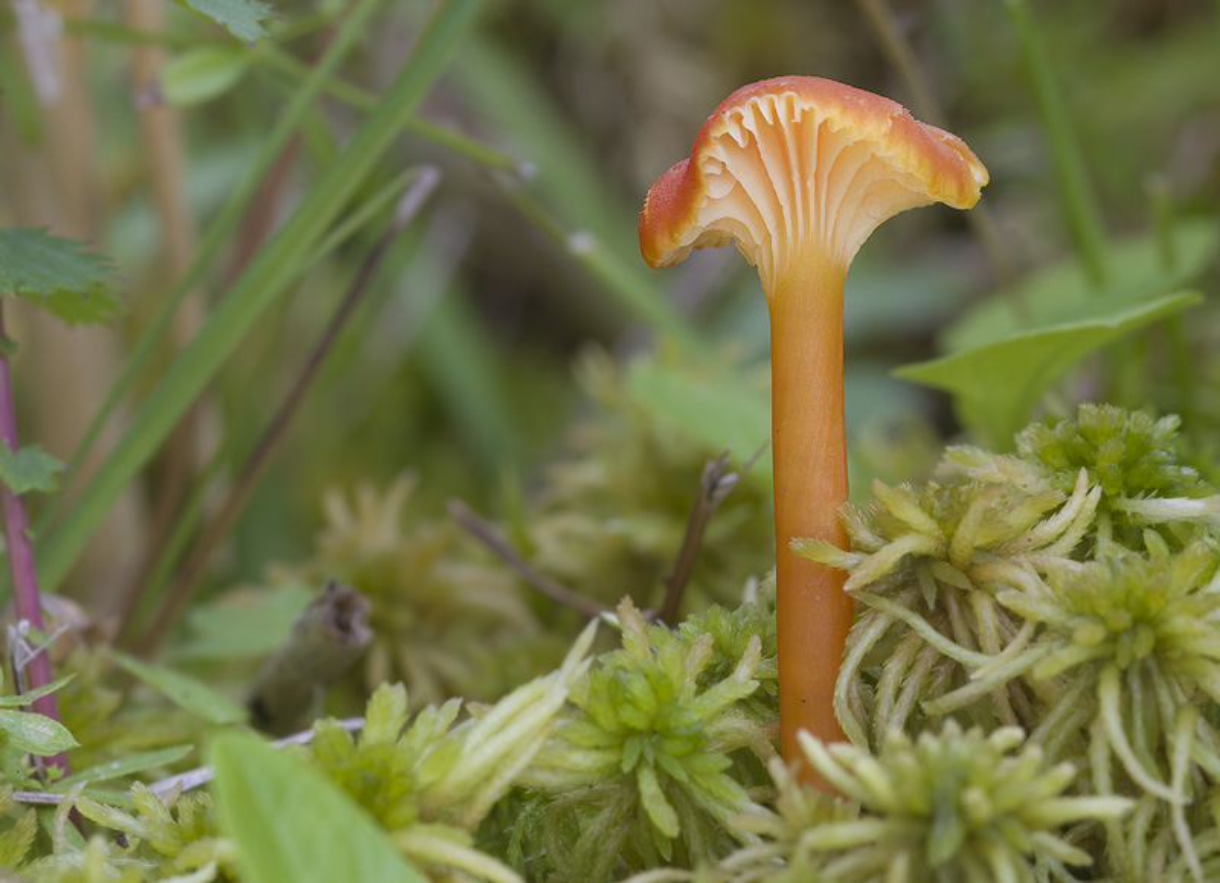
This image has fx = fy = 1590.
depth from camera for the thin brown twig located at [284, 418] roughly 123 mm
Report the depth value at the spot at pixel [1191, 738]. roughly 84 mm
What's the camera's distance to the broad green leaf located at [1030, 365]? roughly 121 mm
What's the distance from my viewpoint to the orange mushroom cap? roughly 88 mm
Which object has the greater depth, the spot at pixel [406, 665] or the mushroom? the spot at pixel [406, 665]
